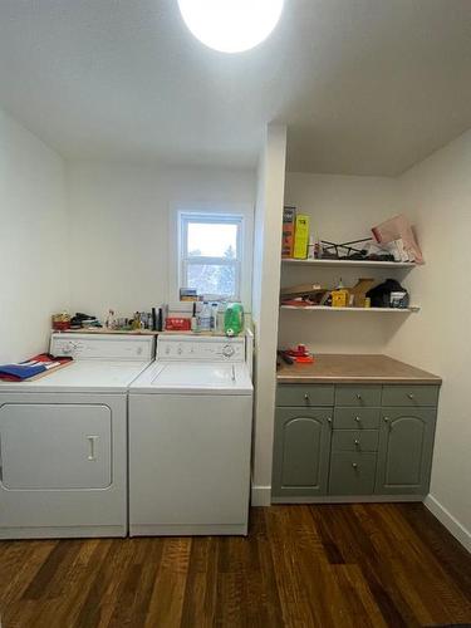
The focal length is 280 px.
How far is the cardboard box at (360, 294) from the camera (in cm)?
223.4
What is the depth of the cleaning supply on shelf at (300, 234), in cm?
191.5
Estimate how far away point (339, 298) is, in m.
2.13
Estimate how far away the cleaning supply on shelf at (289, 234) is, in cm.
191.5
